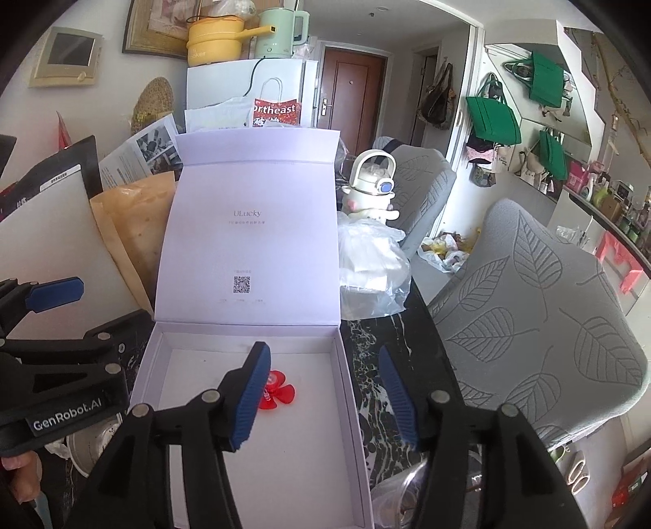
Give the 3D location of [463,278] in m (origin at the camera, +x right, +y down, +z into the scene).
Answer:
(0.281, -0.007, 0.449)

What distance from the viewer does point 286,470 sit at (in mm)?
199

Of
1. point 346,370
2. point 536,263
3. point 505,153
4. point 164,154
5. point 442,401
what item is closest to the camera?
point 442,401

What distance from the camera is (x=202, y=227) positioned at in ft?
0.928

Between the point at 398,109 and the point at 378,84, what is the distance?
71.1 centimetres

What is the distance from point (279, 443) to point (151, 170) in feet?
2.040

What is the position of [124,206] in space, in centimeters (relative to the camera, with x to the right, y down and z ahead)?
(-25.9, -9.8, 23.8)

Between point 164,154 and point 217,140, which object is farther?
point 164,154

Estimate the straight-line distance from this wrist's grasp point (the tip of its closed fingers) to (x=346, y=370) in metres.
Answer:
0.129

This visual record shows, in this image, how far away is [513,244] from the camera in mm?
357

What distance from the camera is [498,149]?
53.80 inches

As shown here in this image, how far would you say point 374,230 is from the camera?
34.5 cm

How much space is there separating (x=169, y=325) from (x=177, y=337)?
0.024 metres

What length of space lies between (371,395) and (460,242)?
2.088 meters

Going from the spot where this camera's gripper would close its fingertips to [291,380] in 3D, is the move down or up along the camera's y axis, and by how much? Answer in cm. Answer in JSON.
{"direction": "down", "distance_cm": 8.1}

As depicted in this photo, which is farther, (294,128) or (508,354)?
(508,354)

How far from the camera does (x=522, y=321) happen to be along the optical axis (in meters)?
0.321

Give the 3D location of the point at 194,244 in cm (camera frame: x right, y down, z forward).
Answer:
(-15.9, -4.5, 27.6)

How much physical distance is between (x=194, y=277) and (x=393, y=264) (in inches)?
9.91

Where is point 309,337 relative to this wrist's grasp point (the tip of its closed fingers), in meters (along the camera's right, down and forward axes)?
(-0.018, 0.029, 0.160)

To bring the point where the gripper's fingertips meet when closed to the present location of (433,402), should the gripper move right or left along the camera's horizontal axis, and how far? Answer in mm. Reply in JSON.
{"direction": "right", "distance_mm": 35}

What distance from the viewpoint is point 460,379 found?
38.9cm

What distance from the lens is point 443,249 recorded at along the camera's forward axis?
1.923 meters

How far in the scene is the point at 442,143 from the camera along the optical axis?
1655 mm

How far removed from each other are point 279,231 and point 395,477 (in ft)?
0.933

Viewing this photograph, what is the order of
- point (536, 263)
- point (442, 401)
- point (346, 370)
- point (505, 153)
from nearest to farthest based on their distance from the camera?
point (442, 401)
point (346, 370)
point (536, 263)
point (505, 153)

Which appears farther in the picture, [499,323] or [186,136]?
[499,323]
